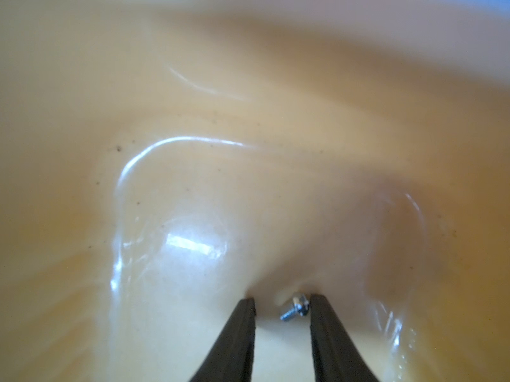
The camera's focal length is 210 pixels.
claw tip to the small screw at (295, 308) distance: 8 mm.
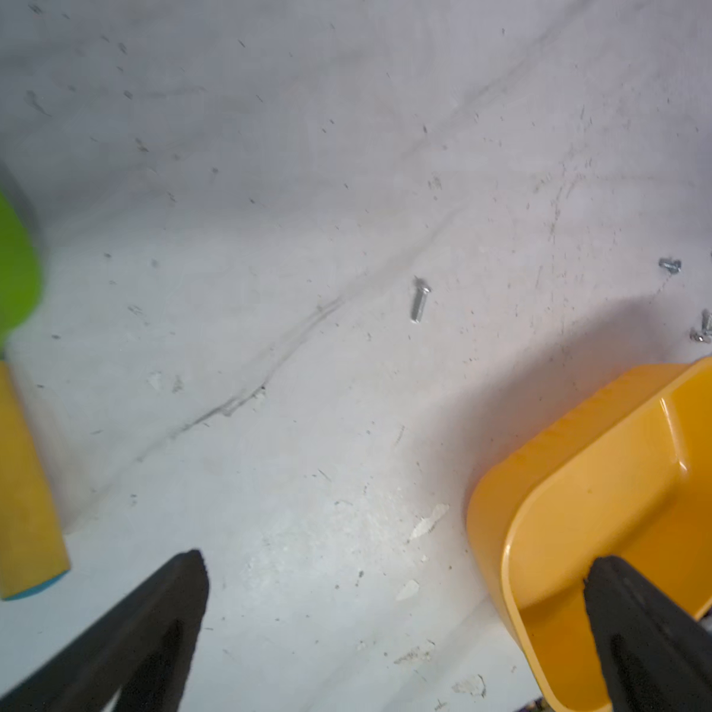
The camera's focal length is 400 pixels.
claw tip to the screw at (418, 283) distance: 203 mm.
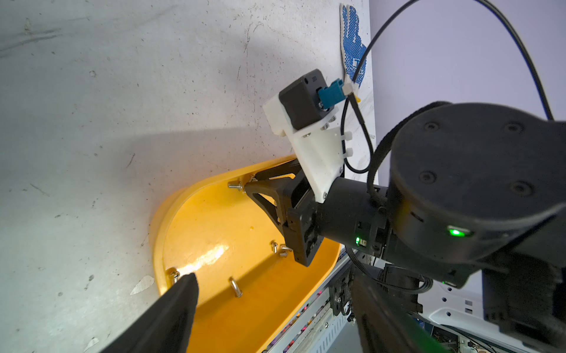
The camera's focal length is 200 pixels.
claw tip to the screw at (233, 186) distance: 158 mm.
